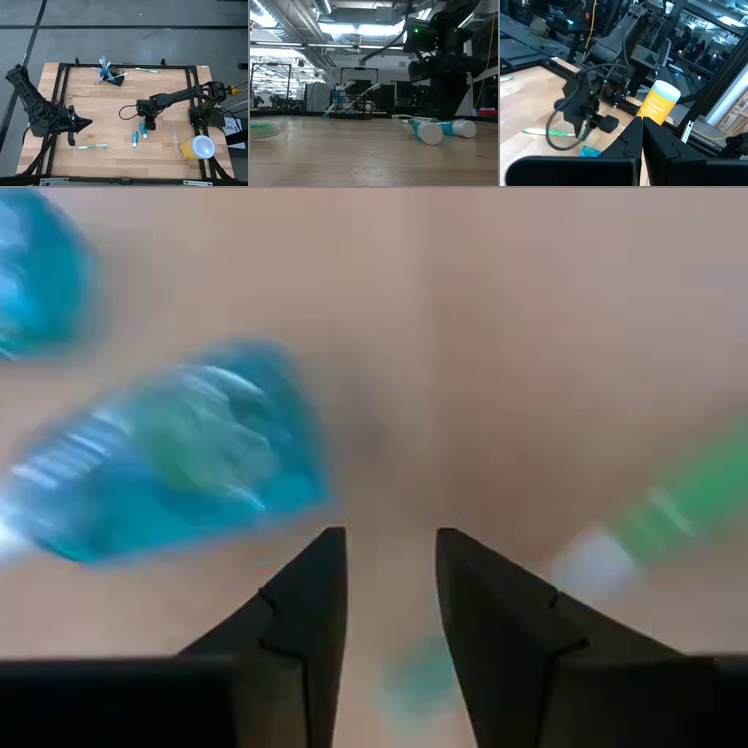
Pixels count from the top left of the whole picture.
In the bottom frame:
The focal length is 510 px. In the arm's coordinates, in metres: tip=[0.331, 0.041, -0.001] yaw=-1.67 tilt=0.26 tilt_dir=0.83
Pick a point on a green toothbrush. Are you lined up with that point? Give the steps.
Green toothbrush: at (727, 469)
Going straight down, the gripper lands at: (403, 535)
Offset right in the picture ≈ 0.064 m
Offset up in the picture ≈ 0.018 m
Picture right, in the arm's axes = (cos(yaw), sin(yaw)) = (cos(-1.67), sin(-1.67)) = (-0.099, -0.995)
Picture up, in the arm's axes = (-sin(yaw), cos(yaw)) = (0.995, -0.099)
Move = offset right × picture right + offset up × picture up = 0.064 × (-0.099, -0.995) + 0.018 × (0.995, -0.099) = (0.012, -0.065) m
Goal = tip + move = (0.331, 0.041) + (0.012, -0.065) = (0.343, -0.024) m
Distance to move = √(0.012² + (-0.065)²) = 0.066 m
Lined up (within 0.02 m)? 0.066 ≥ 0.02, so no
